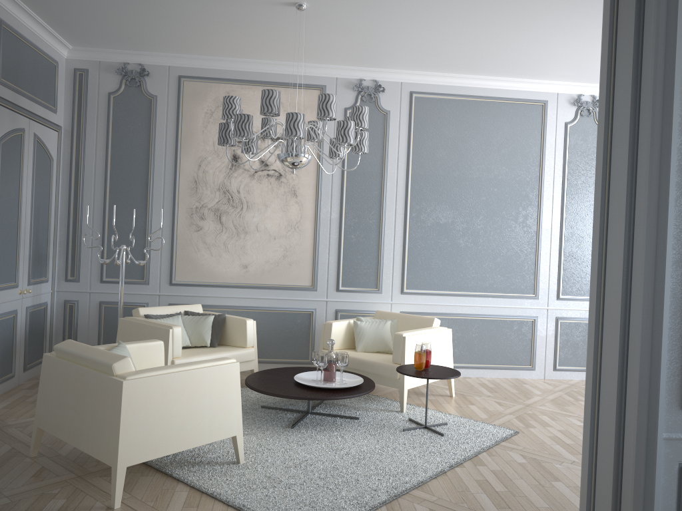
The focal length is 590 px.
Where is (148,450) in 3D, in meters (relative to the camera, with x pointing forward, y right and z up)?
(2.66, -0.87, -0.93)

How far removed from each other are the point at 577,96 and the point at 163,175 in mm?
3847

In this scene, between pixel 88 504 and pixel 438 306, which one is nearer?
pixel 88 504

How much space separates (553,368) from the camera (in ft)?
18.0

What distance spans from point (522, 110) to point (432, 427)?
3103 millimetres

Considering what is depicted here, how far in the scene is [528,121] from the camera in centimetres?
545

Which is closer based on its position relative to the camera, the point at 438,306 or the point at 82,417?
the point at 82,417

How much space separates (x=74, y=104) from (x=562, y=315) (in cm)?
475

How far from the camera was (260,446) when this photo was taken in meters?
3.34

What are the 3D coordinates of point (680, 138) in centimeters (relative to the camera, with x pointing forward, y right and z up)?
(173, 100, 31)

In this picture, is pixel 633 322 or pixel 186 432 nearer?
pixel 633 322

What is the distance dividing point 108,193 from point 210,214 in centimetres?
89

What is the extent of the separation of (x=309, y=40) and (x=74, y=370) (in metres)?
2.98

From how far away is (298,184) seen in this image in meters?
5.27

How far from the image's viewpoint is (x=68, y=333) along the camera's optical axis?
511 centimetres

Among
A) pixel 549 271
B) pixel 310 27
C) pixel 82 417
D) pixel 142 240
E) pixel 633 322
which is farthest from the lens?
pixel 549 271

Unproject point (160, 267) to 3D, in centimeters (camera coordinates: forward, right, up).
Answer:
(517, -158, -20)

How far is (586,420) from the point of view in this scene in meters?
2.04

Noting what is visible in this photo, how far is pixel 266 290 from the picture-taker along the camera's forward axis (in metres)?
5.25

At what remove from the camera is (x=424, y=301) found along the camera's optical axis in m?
5.38

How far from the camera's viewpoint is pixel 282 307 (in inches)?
207

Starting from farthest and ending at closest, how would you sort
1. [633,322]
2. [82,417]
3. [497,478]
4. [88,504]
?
[497,478], [82,417], [88,504], [633,322]

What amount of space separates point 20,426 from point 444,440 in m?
2.55
